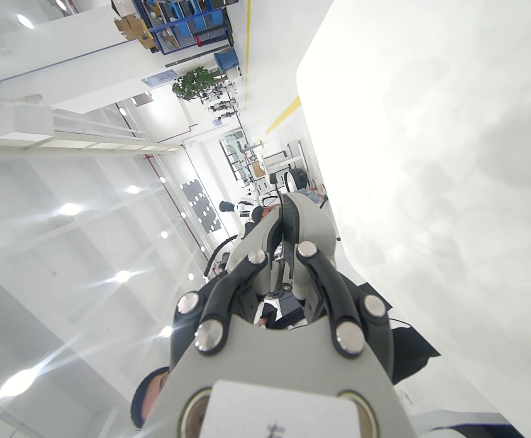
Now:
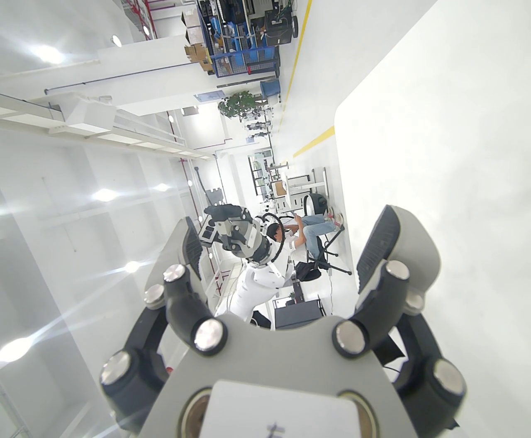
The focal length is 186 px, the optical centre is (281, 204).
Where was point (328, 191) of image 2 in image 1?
[307, 164]
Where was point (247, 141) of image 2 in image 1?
[215, 124]
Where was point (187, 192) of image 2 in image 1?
[162, 189]
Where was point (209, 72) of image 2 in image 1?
[152, 49]
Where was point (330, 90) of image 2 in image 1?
[290, 53]
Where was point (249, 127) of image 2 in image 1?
[213, 108]
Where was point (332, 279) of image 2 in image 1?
hidden
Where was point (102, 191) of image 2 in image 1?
[65, 205]
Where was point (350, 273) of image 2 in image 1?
[339, 238]
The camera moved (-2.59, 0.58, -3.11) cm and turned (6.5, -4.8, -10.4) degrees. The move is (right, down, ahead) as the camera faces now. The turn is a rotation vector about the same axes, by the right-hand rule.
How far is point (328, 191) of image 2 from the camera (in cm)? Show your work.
Match in image 1: (307, 164)
Lens distortion: small
With the camera's turn undone = (307, 164) rotated by (-6.5, 4.8, 10.4) degrees = (327, 192)
Parallax in x = 327 - 328 = -1 px, too small to triangulate
Depth: about 282.9 cm
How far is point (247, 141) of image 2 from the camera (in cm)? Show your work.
Match in image 1: (215, 124)
Lens distortion: small
With the camera's turn undone = (215, 124) rotated by (-6.5, 4.8, 10.4) degrees = (247, 141)
Parallax in x = 247 - 247 = 0 px, too small to triangulate
Depth: about 685.9 cm
